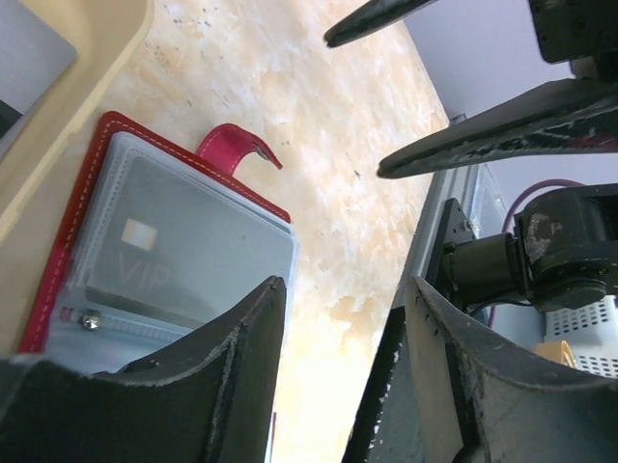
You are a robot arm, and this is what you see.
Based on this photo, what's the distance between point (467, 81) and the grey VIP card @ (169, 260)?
Approx. 21.6 inches.
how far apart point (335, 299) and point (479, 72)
Approx. 18.2 inches.
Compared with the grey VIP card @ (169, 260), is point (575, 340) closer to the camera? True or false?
False.
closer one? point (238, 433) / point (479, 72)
Point (238, 433).
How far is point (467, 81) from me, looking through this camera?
Approx. 22.7 inches.
